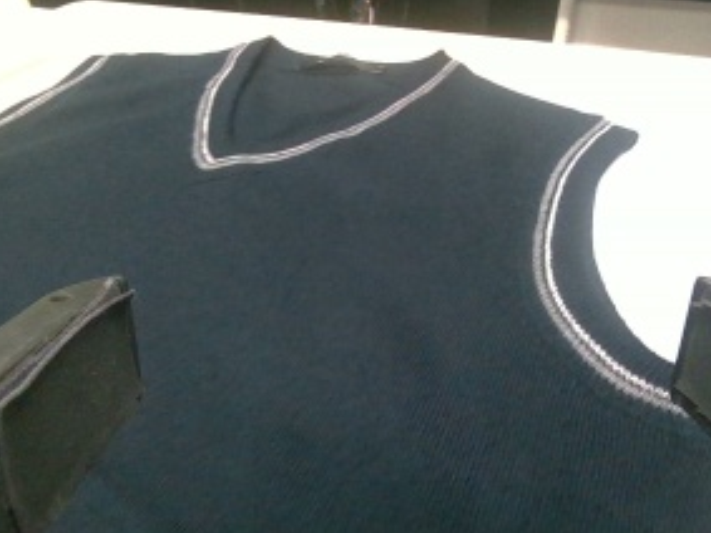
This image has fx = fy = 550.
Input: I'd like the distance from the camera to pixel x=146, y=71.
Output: 17.0 in.
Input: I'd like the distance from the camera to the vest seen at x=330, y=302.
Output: 8.9 in.
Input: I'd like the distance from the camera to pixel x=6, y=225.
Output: 11.1 in.
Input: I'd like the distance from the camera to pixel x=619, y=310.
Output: 8.4 in.
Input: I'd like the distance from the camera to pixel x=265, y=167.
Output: 12.2 in.
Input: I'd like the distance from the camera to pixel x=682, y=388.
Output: 3.4 in.
